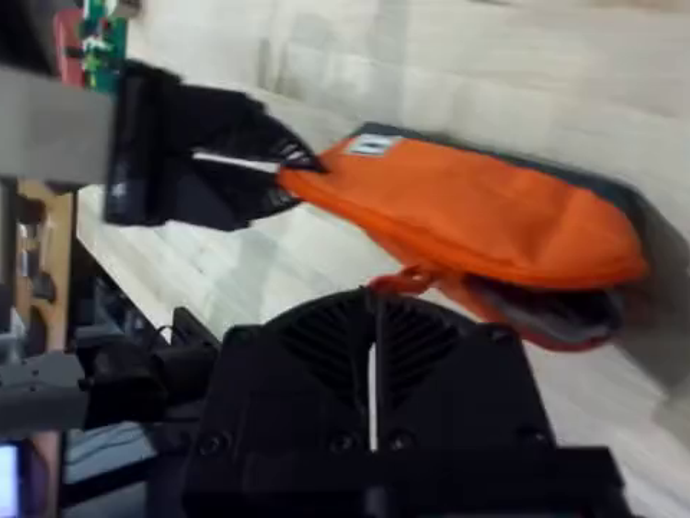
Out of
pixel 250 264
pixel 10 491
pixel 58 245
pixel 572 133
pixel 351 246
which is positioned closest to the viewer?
pixel 572 133

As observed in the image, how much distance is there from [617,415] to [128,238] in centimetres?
71.1

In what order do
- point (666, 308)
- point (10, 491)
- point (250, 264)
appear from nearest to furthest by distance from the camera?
point (666, 308), point (250, 264), point (10, 491)

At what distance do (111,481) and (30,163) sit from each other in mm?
2075

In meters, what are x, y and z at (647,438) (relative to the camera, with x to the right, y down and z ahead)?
(0.159, 0.094, 0.271)

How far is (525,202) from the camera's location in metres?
0.248

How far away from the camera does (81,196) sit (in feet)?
3.136

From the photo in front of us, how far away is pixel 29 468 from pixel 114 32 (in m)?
1.857

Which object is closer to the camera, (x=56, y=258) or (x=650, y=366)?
(x=650, y=366)

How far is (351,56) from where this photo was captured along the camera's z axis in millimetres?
409

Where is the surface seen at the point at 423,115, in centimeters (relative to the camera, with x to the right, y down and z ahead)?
(5.4, -9.9, 36.1)

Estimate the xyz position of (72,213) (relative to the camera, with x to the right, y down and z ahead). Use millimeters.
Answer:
(-733, -123, 1449)

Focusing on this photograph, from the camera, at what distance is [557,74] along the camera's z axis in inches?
11.32

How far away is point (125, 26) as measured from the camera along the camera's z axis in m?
0.744

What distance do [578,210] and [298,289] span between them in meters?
0.298

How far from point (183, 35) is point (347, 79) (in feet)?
0.989

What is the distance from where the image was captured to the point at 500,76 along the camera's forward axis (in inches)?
12.33

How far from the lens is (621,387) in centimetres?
27.9

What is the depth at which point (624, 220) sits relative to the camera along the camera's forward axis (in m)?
0.236

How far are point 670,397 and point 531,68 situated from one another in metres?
0.194

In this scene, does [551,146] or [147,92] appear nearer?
[551,146]

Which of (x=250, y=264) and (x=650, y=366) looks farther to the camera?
(x=250, y=264)

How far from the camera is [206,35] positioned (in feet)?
1.891
